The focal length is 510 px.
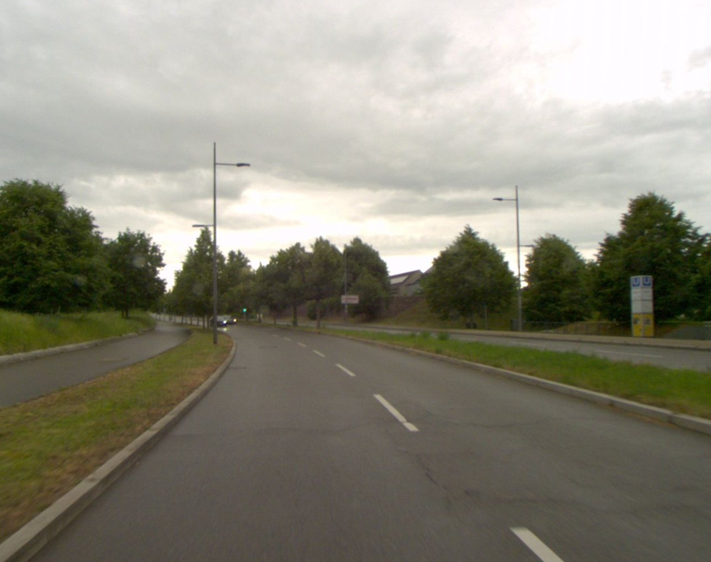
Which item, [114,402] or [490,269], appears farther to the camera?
[490,269]

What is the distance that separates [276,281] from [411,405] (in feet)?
150

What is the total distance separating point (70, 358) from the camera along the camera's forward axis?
1603 cm

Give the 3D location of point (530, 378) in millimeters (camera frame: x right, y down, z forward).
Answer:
(3604, 2101, 11202)

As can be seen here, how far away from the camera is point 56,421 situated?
699cm

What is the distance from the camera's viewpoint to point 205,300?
38.1 metres

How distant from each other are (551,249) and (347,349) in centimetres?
3365

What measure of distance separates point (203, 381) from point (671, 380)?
31.8 ft

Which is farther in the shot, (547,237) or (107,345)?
(547,237)

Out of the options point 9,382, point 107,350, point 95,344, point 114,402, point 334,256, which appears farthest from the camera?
point 334,256

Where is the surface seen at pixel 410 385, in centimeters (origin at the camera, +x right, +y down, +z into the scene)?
(114, 234, 1136)

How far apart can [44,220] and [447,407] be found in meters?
22.9

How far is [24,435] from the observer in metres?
6.20

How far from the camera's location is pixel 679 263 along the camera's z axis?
34.0 metres

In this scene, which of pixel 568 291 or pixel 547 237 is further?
pixel 547 237

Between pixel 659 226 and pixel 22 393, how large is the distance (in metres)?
36.7

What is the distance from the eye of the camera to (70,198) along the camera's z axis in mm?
26076

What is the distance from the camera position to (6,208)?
23.1 m

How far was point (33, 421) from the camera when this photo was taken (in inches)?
271

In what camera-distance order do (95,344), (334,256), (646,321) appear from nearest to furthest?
(95,344)
(646,321)
(334,256)

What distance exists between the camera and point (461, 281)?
4589cm

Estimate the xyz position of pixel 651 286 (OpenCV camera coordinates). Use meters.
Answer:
(17.20, 0.47, 32.72)

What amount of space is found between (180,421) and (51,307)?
19.4 meters
